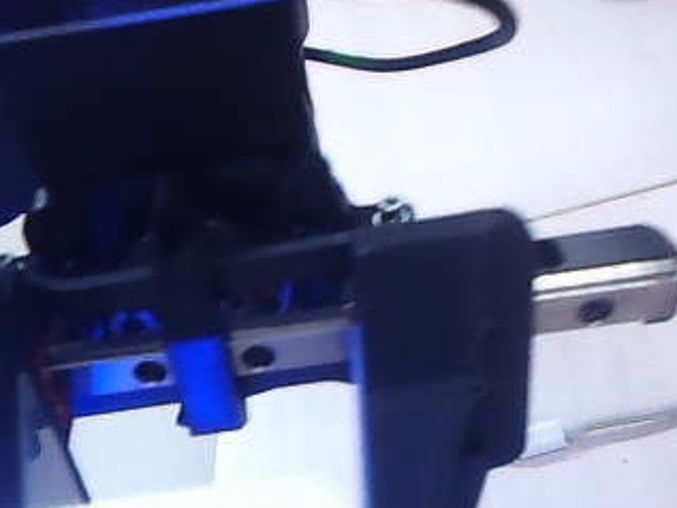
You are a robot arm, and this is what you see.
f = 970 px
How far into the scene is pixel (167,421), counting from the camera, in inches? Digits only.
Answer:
20.4
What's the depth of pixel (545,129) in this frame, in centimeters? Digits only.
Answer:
59.7
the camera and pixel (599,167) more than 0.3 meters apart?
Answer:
Yes.
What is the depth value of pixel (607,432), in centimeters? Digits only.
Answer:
42.4
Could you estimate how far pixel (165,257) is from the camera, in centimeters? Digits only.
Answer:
17.2
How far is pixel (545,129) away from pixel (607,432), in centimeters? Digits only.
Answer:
22.9
